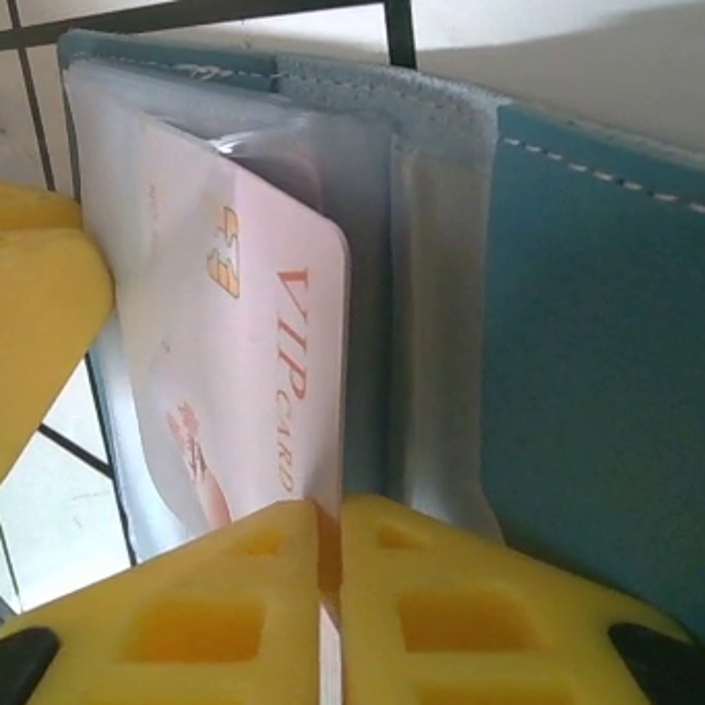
Left of the end effector or right of it, where's the white credit card?
A: right
B: left

B: left

Left of the end effector or right of it, where's the card holder located at (681, 371)?
A: left
B: right

B: right

Would a 2 inches advance of the TCP along its approach vector fall short of the white credit card?
A: No
B: Yes

A: No

